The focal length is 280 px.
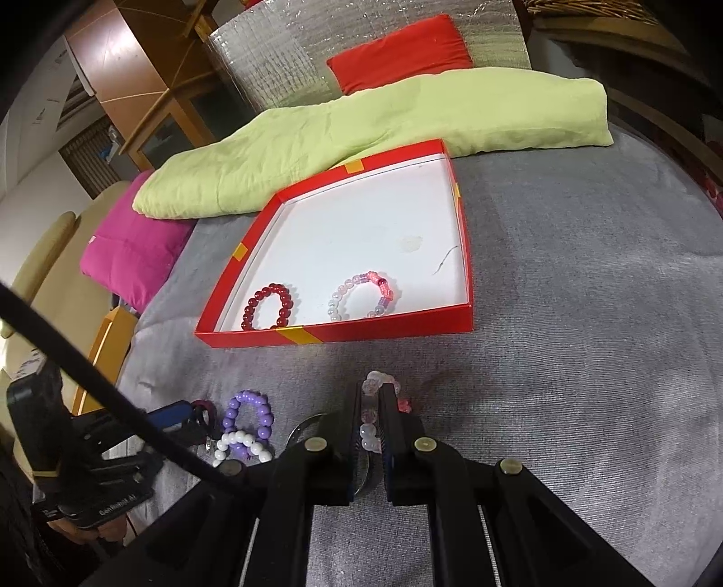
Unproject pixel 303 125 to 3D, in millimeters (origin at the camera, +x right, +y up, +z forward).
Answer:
(-108, 329, 383)

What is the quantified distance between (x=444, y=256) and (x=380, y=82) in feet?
2.359

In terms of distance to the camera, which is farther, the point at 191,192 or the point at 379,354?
the point at 191,192

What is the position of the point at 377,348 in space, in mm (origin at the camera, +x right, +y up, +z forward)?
(7, -22, 192)

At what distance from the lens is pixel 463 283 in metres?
0.192

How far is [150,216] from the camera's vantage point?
0.435 meters

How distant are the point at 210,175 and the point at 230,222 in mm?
104

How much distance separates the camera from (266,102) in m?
0.740

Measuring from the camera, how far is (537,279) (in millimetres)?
172

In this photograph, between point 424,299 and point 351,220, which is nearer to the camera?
point 424,299

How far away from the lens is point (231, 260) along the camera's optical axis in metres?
0.307

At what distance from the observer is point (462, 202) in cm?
24.8

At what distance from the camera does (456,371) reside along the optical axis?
0.526ft

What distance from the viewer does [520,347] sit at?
152mm

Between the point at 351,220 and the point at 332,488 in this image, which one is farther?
the point at 351,220

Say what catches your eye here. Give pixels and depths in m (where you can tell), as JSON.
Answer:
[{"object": "clear pink bead bracelet", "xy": [377, 377]}, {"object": "red bead bracelet", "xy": [271, 289]}, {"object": "white bead bracelet", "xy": [240, 437]}, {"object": "red box", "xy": [362, 333], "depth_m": 0.189}, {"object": "purple bead bracelet", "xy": [247, 399]}, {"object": "magenta cushion", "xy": [132, 253], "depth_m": 0.438}]

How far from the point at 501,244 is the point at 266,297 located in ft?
0.737

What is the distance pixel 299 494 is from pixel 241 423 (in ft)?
0.572
